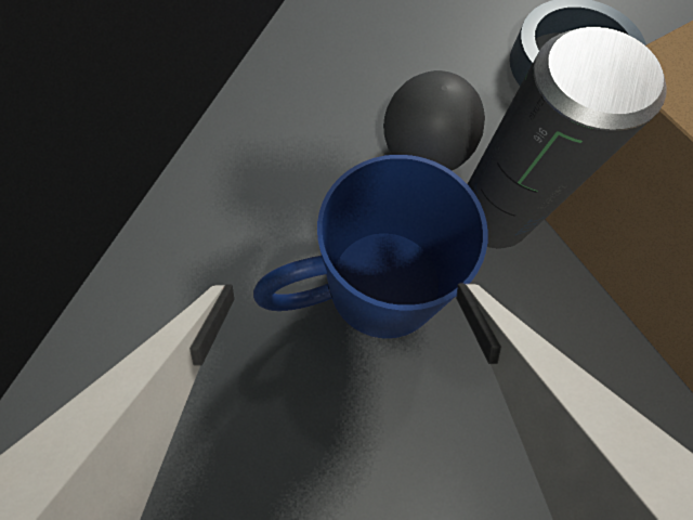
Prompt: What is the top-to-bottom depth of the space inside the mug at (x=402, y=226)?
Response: 8.8 cm

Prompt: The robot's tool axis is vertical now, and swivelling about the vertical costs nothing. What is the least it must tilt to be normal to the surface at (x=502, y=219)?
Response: 90 degrees

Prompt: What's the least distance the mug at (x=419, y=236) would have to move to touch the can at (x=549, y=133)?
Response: 2.7 cm

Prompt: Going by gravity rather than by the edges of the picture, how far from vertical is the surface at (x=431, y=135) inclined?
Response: 40 degrees

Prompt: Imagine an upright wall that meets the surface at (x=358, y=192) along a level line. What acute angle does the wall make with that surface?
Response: 1 degree

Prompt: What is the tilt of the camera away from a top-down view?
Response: 20 degrees

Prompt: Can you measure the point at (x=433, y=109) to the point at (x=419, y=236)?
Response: 7.9 cm

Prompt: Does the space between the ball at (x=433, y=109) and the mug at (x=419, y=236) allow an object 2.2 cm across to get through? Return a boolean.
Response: True

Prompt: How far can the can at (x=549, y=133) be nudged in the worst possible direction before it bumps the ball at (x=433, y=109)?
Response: 1.0 cm

